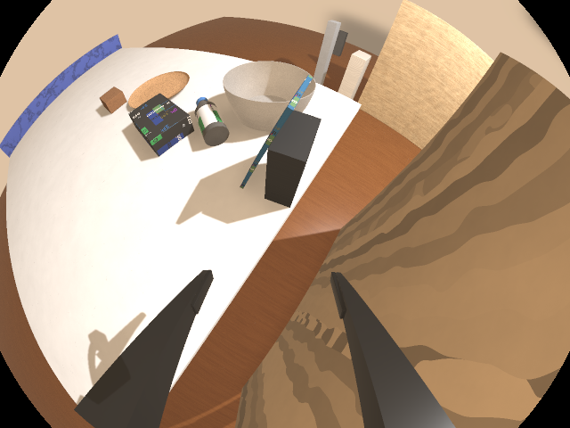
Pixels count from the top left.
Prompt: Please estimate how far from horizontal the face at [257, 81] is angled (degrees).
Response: about 73°

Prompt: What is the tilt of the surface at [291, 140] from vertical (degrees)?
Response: about 90°

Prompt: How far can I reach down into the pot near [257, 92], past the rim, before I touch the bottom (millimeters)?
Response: about 95 millimetres

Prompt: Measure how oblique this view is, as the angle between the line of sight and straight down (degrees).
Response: about 24°

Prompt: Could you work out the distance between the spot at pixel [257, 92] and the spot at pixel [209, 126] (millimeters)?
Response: about 209 millimetres

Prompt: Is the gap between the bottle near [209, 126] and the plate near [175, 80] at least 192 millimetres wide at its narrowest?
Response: no

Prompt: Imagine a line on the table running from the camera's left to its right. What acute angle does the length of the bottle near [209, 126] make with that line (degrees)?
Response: about 62°

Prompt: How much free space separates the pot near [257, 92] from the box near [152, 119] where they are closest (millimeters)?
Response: about 87 millimetres

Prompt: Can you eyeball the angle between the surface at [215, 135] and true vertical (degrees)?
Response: about 0°

